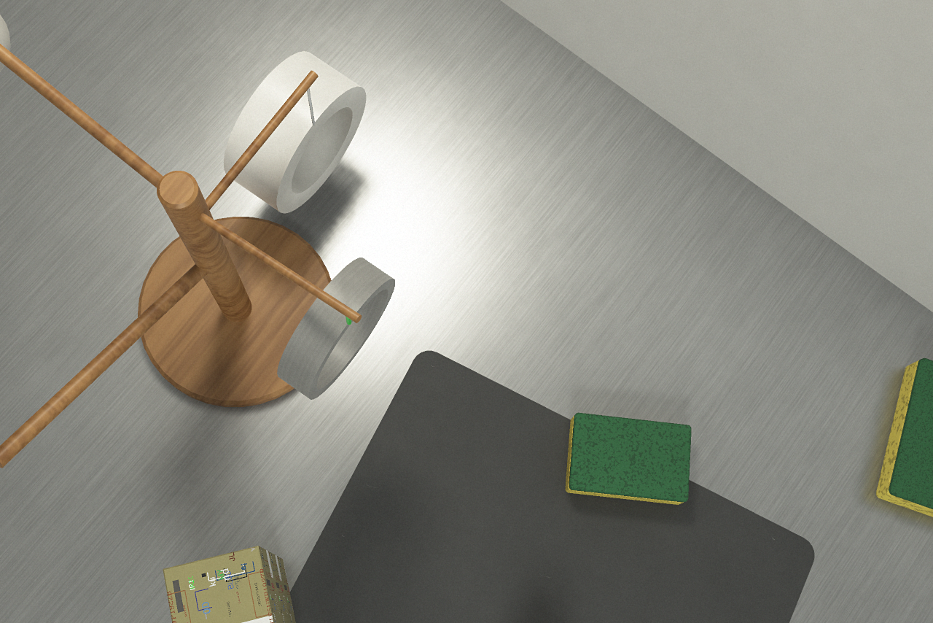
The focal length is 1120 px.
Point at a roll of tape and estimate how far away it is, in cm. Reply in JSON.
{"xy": [332, 325], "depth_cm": 65.7}
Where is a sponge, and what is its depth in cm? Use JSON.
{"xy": [628, 459], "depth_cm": 86.1}
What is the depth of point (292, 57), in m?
0.802
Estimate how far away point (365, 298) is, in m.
0.665
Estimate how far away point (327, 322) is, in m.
0.657
